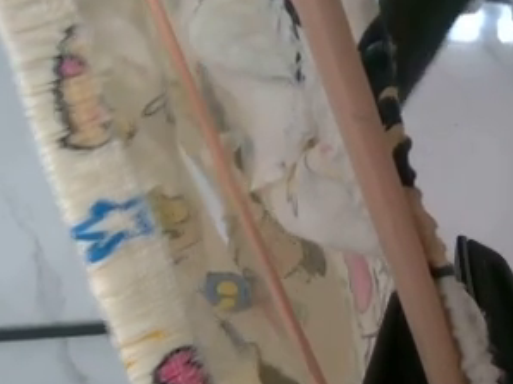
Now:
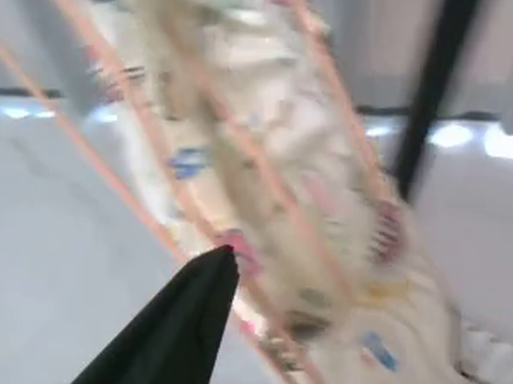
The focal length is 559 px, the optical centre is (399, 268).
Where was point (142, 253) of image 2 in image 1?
[15, 151]
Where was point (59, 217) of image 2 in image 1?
out of view
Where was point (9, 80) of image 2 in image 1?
out of view
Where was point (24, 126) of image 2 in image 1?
out of view
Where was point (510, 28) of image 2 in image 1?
out of view
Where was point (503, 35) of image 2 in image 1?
out of view
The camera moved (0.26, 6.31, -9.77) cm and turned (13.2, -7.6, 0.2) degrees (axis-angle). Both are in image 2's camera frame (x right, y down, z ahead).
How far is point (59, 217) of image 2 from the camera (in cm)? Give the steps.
Match in image 1: out of view, so can't triangulate
Depth by eye ~ 116.2 cm
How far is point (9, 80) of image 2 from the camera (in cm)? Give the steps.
Match in image 1: out of view, so can't triangulate
Depth by eye ~ 122.8 cm
